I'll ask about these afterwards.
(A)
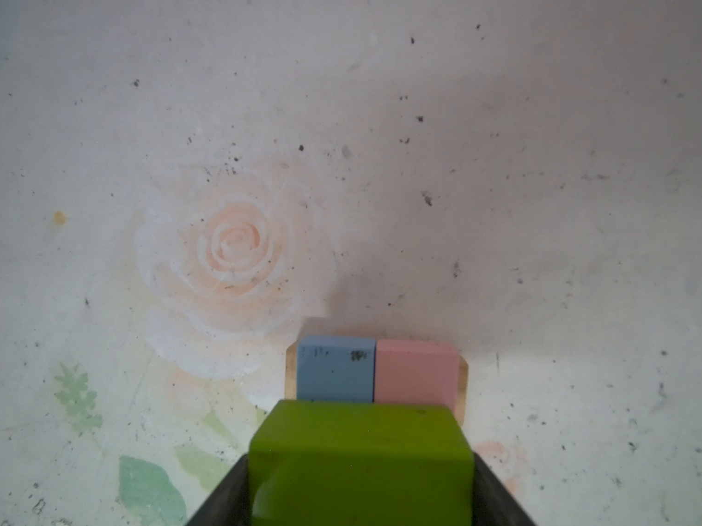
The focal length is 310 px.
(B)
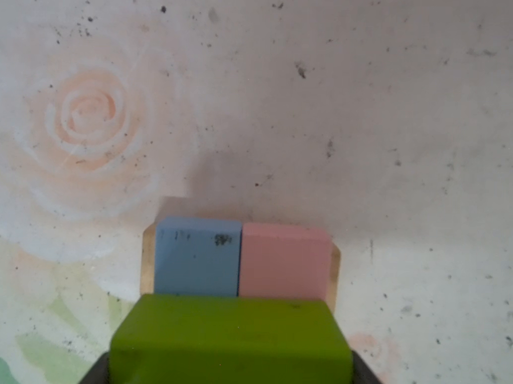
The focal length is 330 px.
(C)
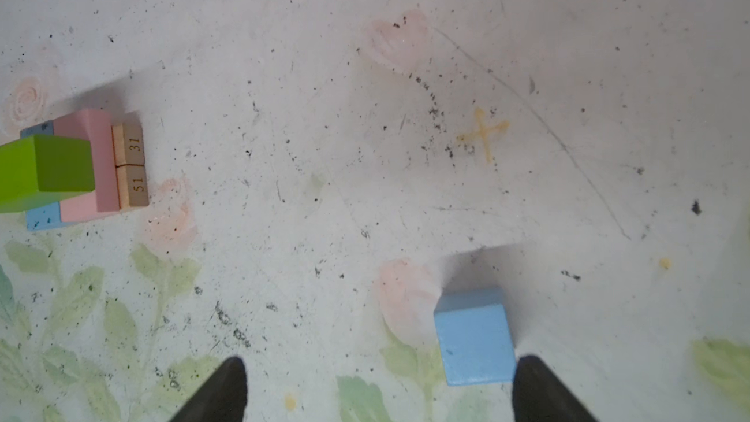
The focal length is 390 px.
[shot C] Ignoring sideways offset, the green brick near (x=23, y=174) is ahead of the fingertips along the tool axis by 11.5 cm.
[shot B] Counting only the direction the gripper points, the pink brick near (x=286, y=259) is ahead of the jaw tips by 2.5 cm.
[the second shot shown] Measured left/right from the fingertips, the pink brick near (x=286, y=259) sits 2.0 cm right.
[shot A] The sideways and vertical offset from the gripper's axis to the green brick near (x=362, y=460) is 0.2 cm right and 1.2 cm up.
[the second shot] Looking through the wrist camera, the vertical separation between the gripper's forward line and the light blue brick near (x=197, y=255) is 1.6 cm up.
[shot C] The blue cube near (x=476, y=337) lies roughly 8.4 cm from the fingertips.
